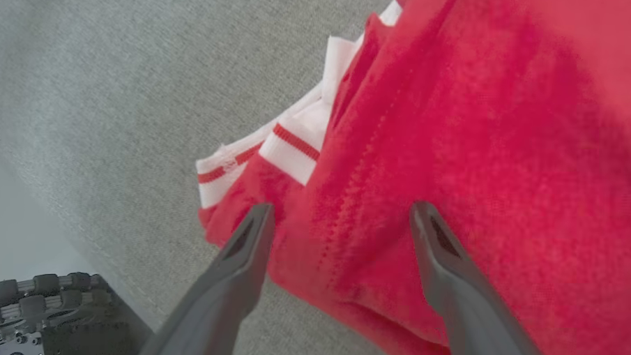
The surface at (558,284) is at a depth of 3.8 in.
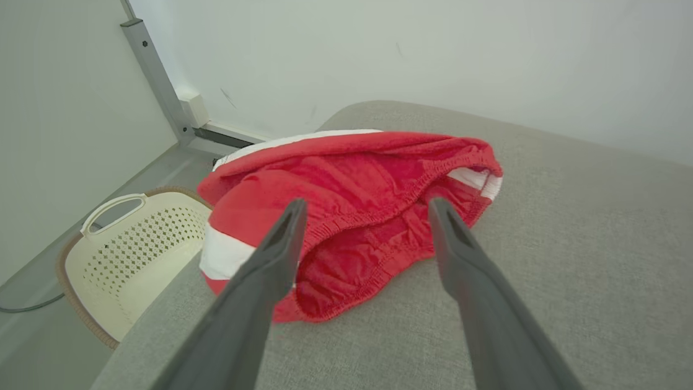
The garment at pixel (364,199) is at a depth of 9.9 in.
